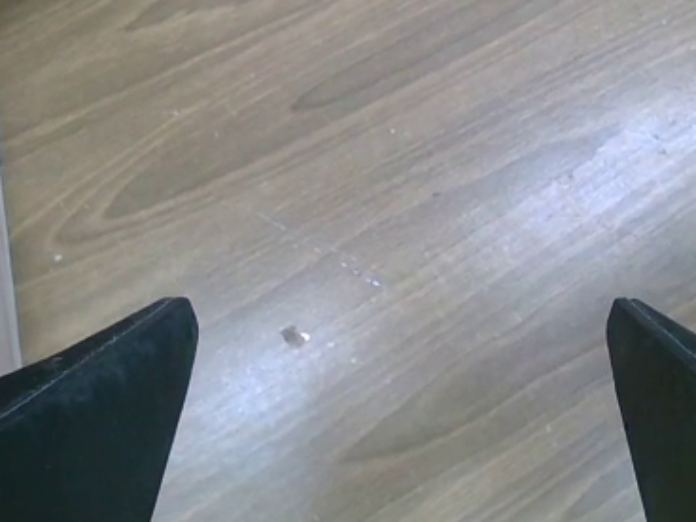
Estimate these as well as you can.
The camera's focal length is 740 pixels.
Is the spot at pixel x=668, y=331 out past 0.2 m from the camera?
no
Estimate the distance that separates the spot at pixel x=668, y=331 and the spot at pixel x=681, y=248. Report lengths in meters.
Straight line: 0.226 m.
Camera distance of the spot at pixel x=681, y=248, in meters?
0.323 m, roughly.
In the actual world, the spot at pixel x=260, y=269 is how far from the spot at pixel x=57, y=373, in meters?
About 0.224 m.
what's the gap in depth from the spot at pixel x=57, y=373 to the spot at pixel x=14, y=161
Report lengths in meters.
by 0.238 m
